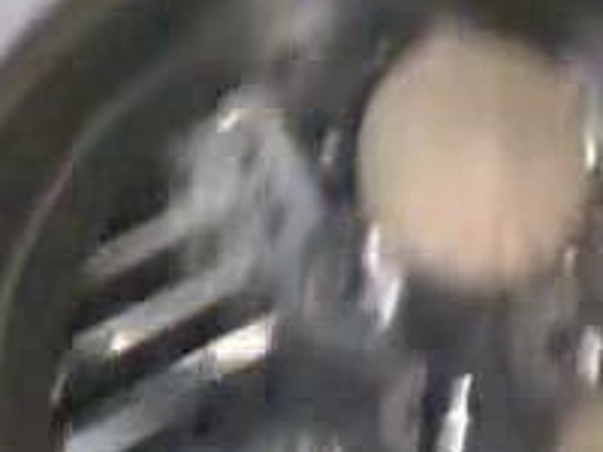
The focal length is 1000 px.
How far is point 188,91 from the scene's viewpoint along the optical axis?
343 mm

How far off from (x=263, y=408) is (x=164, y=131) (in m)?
0.097

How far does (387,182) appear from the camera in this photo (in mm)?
336

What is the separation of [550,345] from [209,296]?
11.5cm

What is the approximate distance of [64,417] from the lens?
0.332 meters

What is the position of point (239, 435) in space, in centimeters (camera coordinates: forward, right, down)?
(32.8, -2.0, 6.9)

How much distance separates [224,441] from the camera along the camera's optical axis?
0.327m

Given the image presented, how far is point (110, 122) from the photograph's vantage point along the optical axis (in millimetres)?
337

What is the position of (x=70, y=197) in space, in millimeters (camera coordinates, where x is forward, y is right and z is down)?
(340, -73, -8)

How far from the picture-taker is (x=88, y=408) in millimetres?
332

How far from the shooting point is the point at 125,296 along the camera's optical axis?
0.338 m

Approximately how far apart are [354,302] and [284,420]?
1.77 inches

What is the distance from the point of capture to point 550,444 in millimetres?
319

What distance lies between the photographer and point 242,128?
34.4 cm

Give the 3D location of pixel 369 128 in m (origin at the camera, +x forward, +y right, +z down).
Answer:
(0.339, 0.024, -0.032)

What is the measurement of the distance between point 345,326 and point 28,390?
103 millimetres
